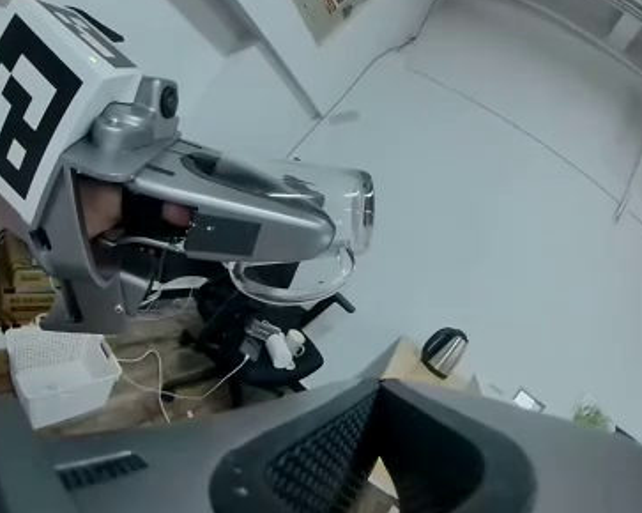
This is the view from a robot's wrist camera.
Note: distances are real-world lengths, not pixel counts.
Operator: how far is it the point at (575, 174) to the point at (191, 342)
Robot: About 219 cm, straight-line.
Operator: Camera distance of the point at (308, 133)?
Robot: The depth is 143 cm.
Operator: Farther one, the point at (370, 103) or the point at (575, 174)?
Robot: It's the point at (370, 103).
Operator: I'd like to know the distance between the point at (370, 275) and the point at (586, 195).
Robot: ~124 cm
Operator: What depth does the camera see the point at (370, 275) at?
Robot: Its depth is about 140 cm.
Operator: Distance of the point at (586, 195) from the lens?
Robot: Close to 94 cm.
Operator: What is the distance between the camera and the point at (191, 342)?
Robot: 135 cm or so.
